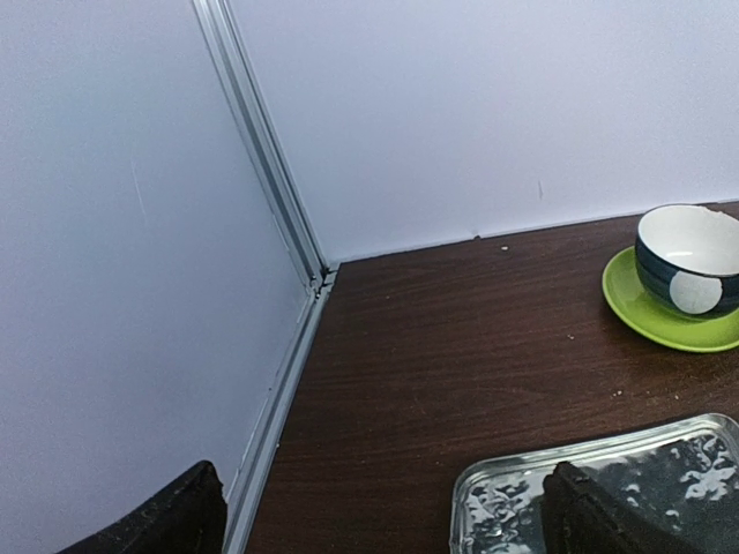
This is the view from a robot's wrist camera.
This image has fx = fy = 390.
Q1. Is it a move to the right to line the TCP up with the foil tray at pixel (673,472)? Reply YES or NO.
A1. YES

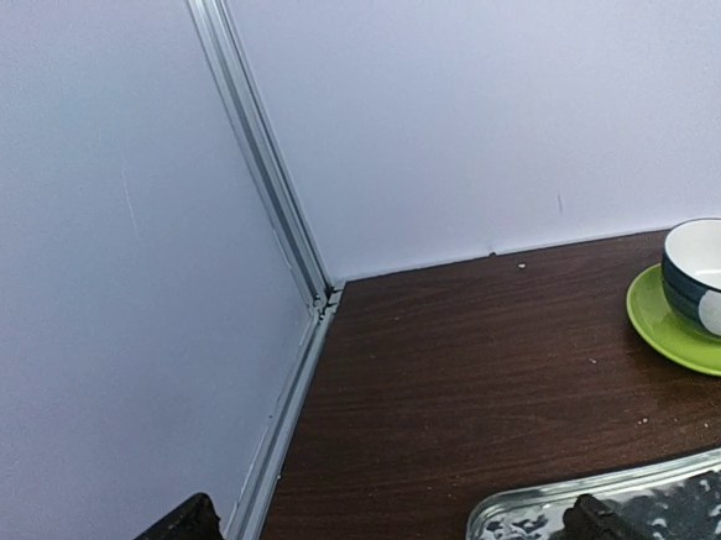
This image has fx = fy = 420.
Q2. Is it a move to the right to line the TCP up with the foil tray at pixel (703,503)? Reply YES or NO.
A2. YES

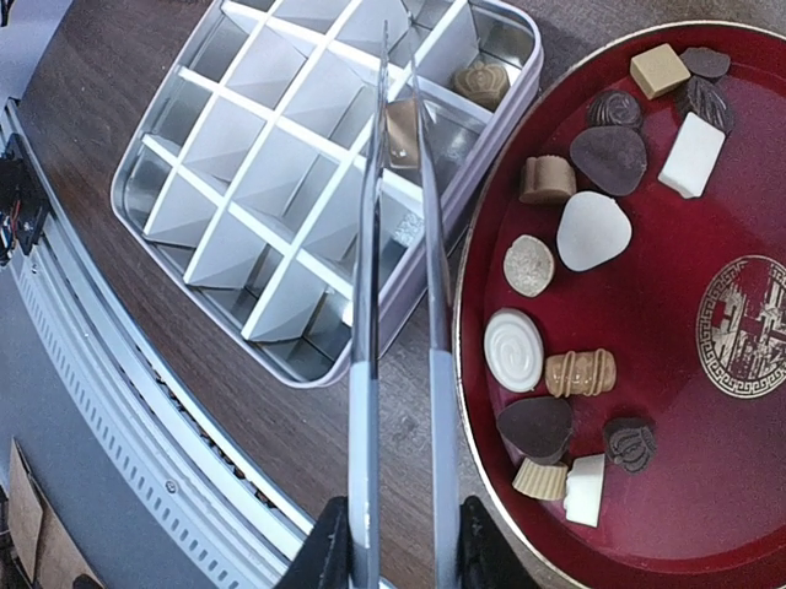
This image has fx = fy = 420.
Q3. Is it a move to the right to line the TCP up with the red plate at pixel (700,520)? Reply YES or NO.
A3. YES

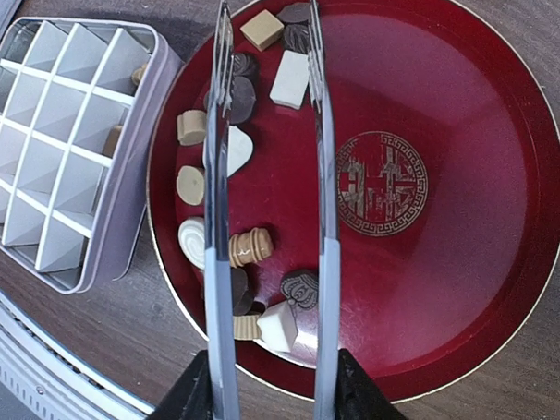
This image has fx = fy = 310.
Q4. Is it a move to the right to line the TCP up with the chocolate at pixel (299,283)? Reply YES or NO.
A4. YES

